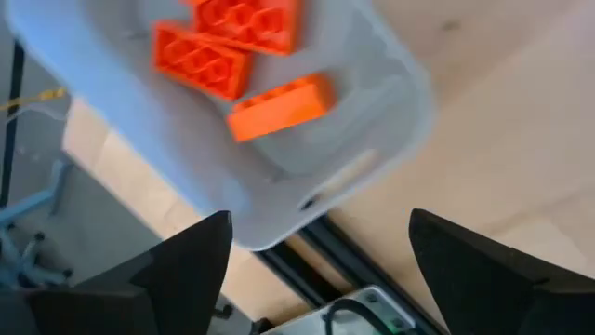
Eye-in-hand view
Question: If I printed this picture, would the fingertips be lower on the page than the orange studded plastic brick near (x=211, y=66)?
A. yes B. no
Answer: A

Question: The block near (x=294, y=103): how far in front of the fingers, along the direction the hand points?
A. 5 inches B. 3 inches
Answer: B

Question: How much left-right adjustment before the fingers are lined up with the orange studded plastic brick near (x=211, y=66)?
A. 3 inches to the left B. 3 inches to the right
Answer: A

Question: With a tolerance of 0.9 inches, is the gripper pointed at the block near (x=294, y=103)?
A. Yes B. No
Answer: B

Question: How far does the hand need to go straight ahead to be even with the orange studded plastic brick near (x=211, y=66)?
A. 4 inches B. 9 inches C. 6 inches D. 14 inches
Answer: A

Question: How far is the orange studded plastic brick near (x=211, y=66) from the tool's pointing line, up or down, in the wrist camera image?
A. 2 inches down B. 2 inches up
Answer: B

